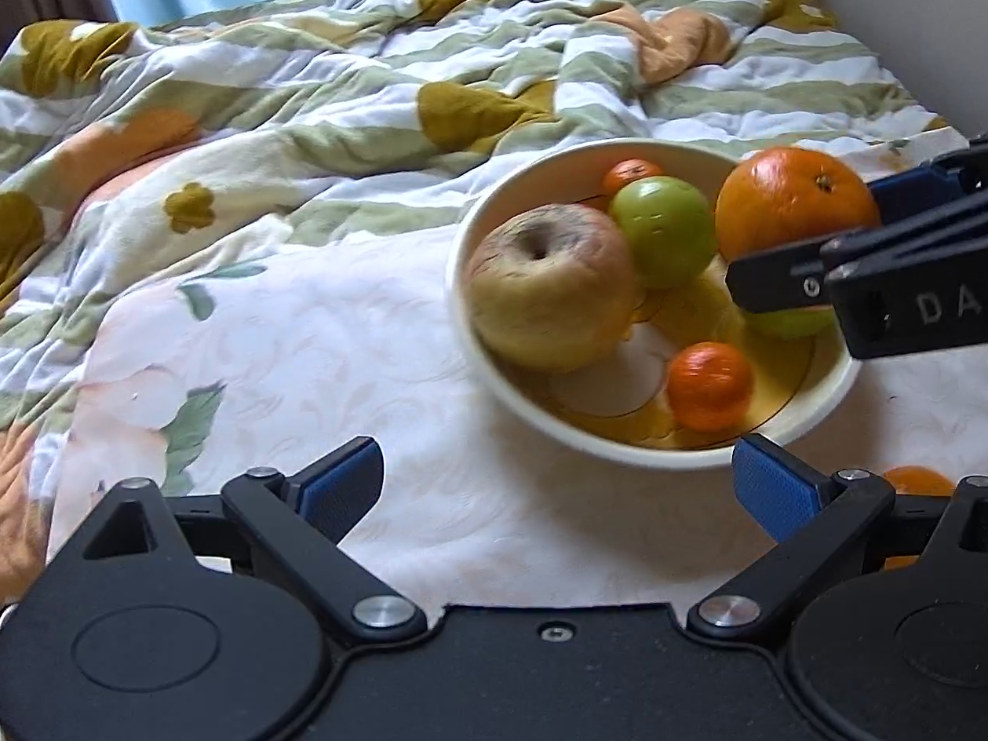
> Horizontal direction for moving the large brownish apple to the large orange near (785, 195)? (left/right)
right
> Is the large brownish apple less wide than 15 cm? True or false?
true
